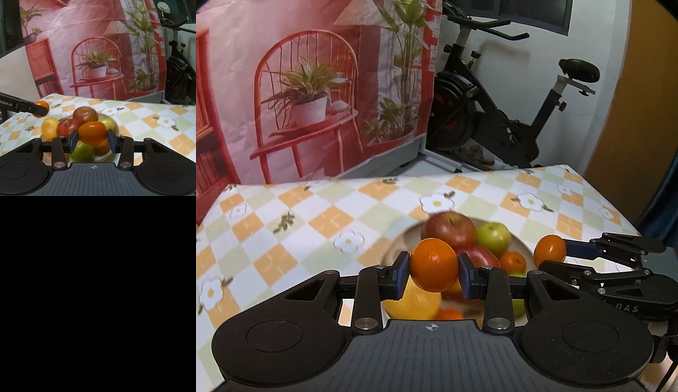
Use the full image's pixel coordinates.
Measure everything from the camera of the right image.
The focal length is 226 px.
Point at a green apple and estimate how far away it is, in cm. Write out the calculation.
Pixel: (493, 238)
Edge pixels: (479, 226), (509, 246)
Size in pixels = √((509 - 479)² + (246 - 226)²) = 36 px
Real size ≈ 4.5 cm
Depth = focal length × real size / size in pixels = 226 × 4.5 / 36 = 28.2 cm
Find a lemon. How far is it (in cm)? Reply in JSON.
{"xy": [413, 301], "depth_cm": 18.5}
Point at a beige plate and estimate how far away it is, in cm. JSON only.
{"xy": [392, 250], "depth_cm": 26.0}
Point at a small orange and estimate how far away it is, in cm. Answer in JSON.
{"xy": [512, 261], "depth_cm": 24.7}
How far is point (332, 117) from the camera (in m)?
0.726
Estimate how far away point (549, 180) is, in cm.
47.3
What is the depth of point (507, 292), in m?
0.078
